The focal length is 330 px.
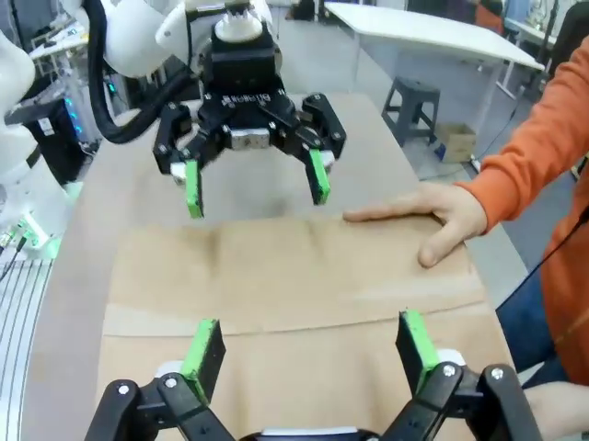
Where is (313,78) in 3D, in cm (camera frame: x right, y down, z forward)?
(15.6, -129.8, 271.0)

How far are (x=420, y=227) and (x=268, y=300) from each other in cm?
17.2

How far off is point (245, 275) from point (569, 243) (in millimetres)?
430

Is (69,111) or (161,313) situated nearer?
(161,313)

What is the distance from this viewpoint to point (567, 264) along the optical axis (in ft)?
1.174

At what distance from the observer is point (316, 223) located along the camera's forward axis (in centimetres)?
33.0

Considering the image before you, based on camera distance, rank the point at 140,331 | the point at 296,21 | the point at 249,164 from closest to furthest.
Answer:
the point at 140,331, the point at 249,164, the point at 296,21

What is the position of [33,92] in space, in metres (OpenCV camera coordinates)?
(-2.076, -1.072, 1.903)

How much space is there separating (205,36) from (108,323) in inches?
10.08

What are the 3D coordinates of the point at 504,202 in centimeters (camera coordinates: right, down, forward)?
(23.0, -2.7, 31.6)

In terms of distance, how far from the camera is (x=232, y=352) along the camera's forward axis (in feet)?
0.797

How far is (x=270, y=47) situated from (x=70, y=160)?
1.912 metres

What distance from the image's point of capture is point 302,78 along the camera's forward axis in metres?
2.701

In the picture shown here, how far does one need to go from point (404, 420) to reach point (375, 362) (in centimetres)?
17.2

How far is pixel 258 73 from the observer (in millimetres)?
250

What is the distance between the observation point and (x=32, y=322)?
1.546ft

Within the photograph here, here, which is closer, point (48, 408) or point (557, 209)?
point (48, 408)

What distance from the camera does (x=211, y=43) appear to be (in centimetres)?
23.4

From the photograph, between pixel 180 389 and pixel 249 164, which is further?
pixel 249 164

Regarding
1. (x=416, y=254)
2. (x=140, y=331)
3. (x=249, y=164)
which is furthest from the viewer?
(x=249, y=164)

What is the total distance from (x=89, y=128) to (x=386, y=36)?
72.11 inches

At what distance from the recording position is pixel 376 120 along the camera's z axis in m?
0.661

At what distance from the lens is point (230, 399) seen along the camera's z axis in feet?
0.715
